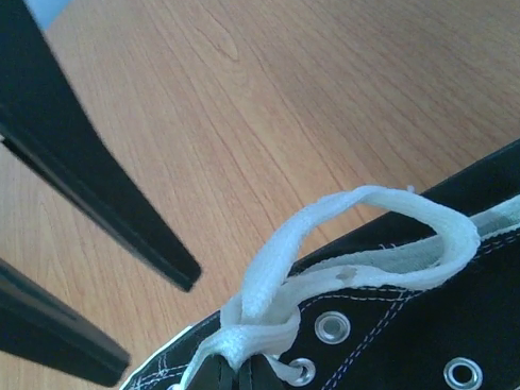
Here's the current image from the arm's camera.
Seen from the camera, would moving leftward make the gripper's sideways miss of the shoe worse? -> yes
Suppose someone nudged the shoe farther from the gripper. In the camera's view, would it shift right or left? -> right
